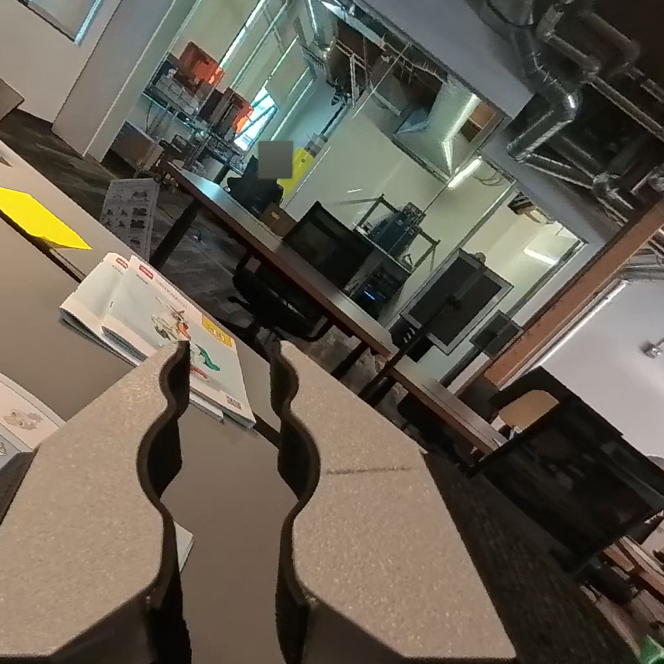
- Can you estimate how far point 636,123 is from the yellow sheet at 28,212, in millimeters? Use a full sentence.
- The 3D distance between the yellow sheet at 28,212 and point 636,123 comes to 5450 mm.
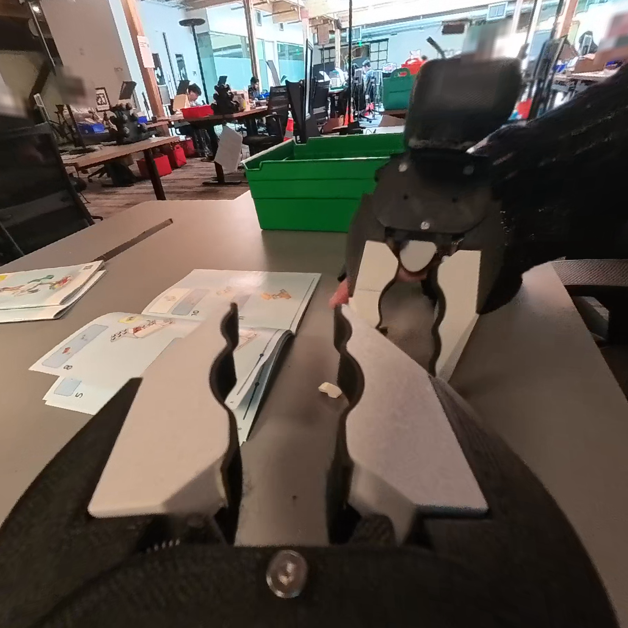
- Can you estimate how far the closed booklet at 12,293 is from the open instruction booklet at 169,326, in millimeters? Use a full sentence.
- The 3D distance between the open instruction booklet at 169,326 and the closed booklet at 12,293 comes to 283 mm.
